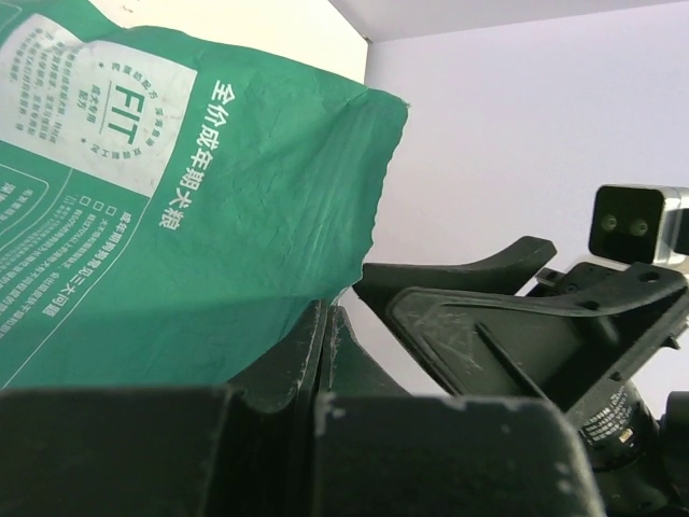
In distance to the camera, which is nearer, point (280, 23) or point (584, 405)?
point (584, 405)

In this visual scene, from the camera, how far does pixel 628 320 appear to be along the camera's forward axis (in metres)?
0.17

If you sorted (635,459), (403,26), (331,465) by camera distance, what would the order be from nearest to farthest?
(331,465) → (635,459) → (403,26)

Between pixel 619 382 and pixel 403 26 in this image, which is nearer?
pixel 619 382

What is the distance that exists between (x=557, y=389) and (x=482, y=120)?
29.38 inches

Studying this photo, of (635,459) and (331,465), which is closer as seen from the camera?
(331,465)

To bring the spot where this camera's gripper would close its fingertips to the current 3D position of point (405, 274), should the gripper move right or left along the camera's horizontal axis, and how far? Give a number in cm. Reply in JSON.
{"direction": "right", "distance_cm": 3.5}

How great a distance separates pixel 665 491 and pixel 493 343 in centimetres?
15.9

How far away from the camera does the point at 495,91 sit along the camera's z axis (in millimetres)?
803

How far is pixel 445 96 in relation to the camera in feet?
2.79

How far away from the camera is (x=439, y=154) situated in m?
0.86

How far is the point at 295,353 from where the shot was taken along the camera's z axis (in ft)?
0.31

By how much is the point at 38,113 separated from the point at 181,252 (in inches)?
3.13

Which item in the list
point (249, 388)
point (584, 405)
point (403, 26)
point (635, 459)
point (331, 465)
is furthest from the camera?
point (403, 26)

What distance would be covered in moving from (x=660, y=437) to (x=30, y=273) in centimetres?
29.2

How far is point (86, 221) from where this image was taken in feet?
0.49

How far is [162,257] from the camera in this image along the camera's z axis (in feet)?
0.48

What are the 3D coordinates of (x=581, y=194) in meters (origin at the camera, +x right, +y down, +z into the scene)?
(0.421, -0.121, 0.738)

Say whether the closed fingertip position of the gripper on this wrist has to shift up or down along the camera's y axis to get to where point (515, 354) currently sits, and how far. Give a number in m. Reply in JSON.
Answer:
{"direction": "down", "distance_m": 0.020}

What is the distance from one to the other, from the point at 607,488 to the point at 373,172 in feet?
0.72

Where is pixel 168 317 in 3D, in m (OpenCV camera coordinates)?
(-0.057, 0.018, 0.138)

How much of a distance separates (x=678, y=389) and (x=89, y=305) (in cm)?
73.2

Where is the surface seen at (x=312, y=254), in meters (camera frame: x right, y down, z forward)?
(-0.010, -0.003, 0.147)

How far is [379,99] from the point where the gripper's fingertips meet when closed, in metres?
0.08

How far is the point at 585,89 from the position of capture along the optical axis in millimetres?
731

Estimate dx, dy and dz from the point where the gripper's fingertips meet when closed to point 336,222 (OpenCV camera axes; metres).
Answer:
(0.003, -0.032, 0.000)

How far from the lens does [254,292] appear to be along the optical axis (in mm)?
145
